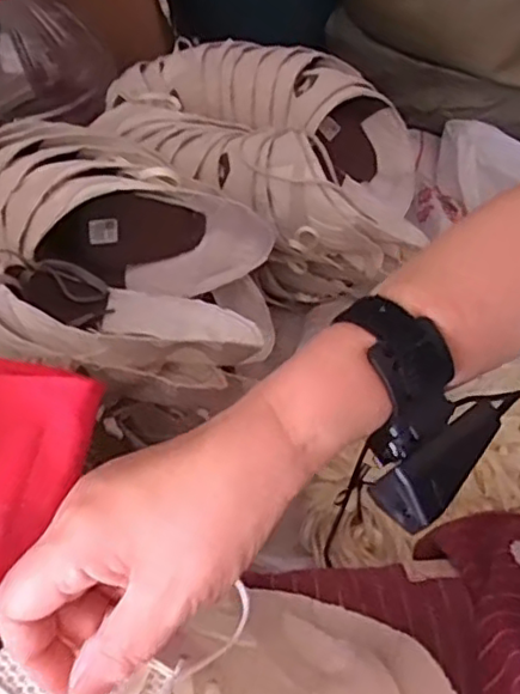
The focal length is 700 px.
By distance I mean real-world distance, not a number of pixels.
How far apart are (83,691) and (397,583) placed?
17.9 cm

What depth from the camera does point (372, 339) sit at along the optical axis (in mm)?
305

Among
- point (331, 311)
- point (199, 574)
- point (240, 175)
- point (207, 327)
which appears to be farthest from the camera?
point (331, 311)

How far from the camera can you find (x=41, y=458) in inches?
16.60

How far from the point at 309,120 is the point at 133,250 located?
330 mm

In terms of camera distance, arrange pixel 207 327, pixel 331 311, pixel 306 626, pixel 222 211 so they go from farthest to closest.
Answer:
pixel 331 311, pixel 222 211, pixel 207 327, pixel 306 626

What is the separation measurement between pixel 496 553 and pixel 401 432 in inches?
5.42

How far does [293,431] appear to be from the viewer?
0.950 ft

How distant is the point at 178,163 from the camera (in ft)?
2.725

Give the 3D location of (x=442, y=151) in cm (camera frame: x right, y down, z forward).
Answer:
(30.3, -32.5, 110.7)

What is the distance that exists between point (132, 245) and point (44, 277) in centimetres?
10.4

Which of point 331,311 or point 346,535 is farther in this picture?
point 331,311

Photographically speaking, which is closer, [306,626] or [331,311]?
[306,626]

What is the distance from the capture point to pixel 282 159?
793 mm

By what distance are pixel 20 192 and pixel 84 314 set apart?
4.79 inches

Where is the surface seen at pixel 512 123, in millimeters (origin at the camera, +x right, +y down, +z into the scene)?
(436, -387, 1138)

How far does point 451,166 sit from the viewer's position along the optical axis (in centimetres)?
107.9

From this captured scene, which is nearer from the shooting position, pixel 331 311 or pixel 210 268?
pixel 210 268

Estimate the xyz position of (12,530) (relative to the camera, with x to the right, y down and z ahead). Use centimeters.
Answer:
(-12.7, 9.3, 40.3)

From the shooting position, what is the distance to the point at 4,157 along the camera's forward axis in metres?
0.681

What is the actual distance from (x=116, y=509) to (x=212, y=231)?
463 mm

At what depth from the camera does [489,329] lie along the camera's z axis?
12.64 inches

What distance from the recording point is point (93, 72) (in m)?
0.951
